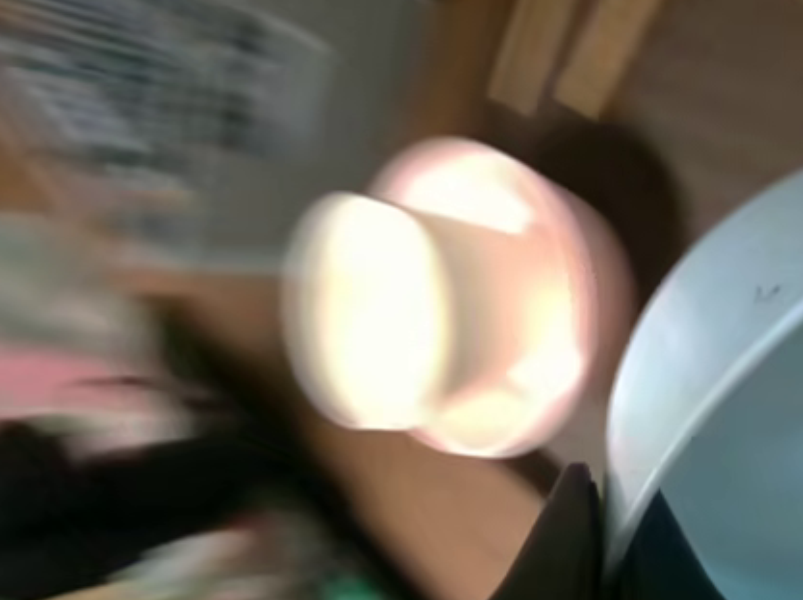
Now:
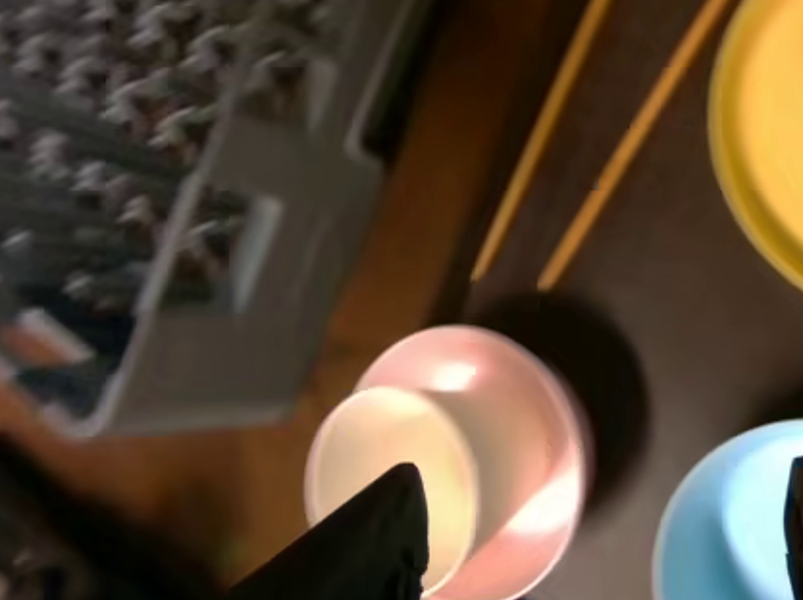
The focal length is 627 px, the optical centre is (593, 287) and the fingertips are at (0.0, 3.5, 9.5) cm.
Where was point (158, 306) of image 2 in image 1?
[220, 144]
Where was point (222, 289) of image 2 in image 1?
[264, 122]
